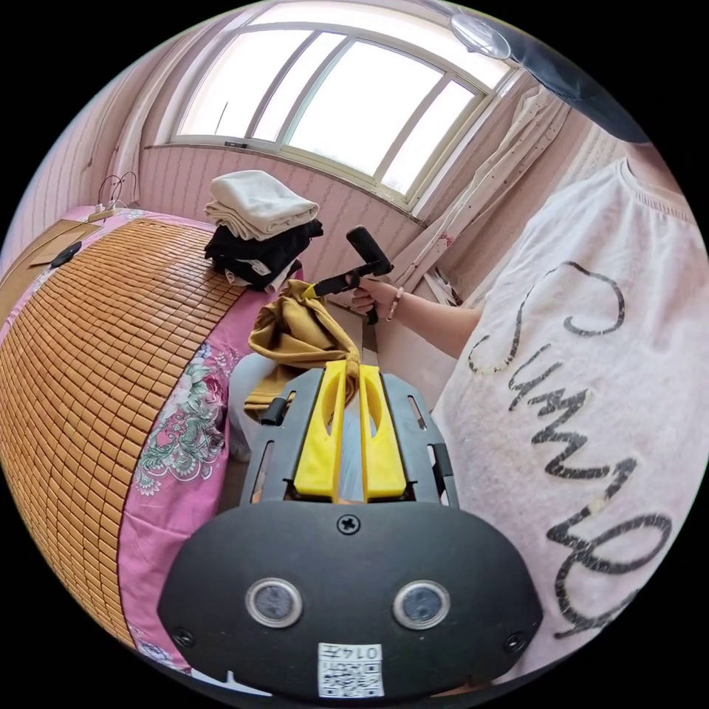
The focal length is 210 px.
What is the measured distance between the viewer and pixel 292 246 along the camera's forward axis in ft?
1.802

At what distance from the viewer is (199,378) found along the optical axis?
0.311m

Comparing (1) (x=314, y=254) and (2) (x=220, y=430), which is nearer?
(2) (x=220, y=430)

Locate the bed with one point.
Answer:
(111, 317)

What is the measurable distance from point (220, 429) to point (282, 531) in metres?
0.369

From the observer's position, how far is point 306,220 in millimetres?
527

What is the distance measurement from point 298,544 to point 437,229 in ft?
4.463

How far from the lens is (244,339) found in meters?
0.437

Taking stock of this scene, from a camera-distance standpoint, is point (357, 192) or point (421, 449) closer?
point (421, 449)

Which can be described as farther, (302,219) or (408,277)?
(408,277)

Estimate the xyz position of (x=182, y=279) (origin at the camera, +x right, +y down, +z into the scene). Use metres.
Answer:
(-0.478, -0.226, 0.421)

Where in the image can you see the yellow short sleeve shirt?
(295,336)

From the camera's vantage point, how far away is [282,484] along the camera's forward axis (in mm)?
59

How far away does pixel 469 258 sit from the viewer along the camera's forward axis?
3.675 feet

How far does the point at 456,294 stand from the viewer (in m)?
1.087

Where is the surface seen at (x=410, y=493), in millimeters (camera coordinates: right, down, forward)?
(17, 44, 60)

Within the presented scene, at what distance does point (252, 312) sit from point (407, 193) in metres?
1.406

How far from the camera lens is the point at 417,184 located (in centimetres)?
108.1

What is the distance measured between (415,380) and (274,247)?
0.842m
